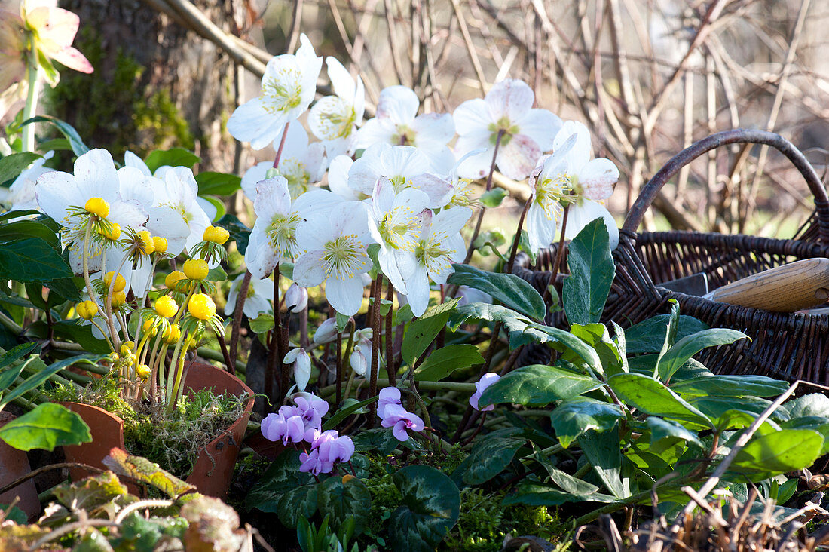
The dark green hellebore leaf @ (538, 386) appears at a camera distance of 18.4 inches.
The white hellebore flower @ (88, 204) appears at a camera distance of 19.2 inches.
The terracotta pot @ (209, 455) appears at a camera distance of 20.0 inches.
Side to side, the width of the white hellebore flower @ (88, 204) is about 2.8 inches.
